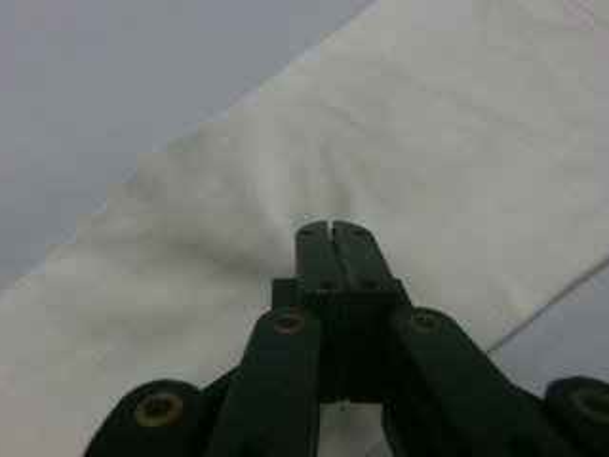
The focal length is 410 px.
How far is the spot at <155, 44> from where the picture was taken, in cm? 15.0 cm
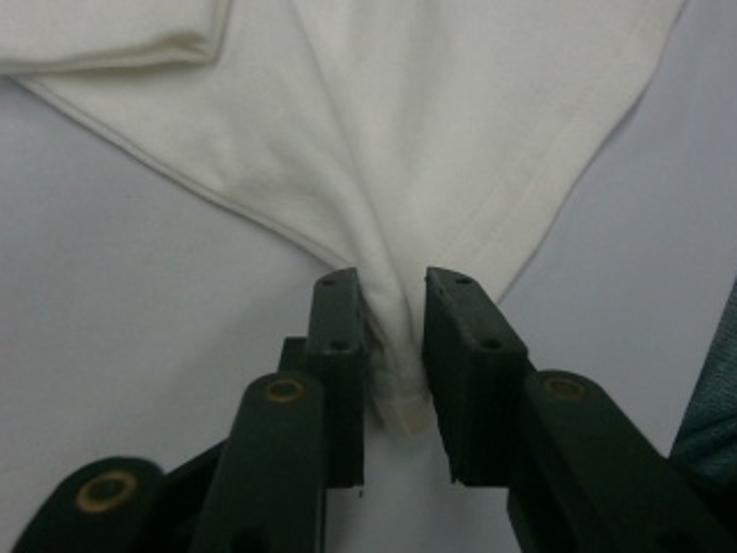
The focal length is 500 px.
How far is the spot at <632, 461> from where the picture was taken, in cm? 5.6 cm
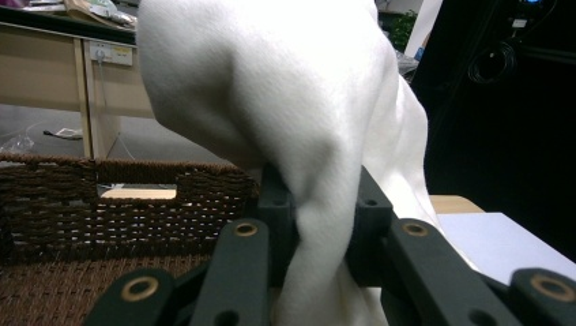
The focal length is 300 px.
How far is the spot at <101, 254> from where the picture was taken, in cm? 33.3 cm
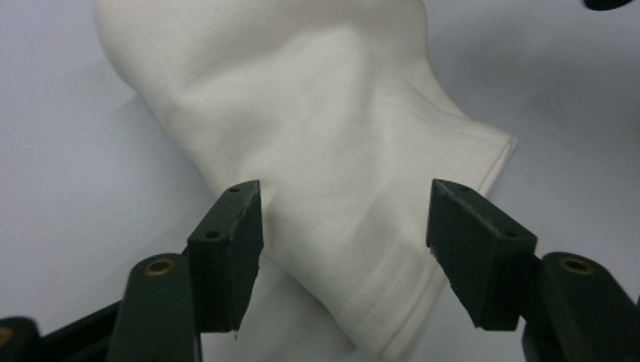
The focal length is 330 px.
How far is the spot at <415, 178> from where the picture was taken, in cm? 13.6 cm
